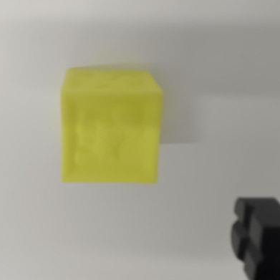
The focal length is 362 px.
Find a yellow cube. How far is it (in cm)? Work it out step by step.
Pixel: (110, 126)
Edges: (61, 124), (161, 125)
Size in the image = sqrt((161 - 61)^2 + (125 - 124)^2) = 100 px
Actual size: about 5.3 cm
Depth = focal length * actual size / size in the image = 362 * 5.3 / 100 = 19.2 cm
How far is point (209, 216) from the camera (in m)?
0.267
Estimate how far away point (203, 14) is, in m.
0.225
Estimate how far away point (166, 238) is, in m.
0.273
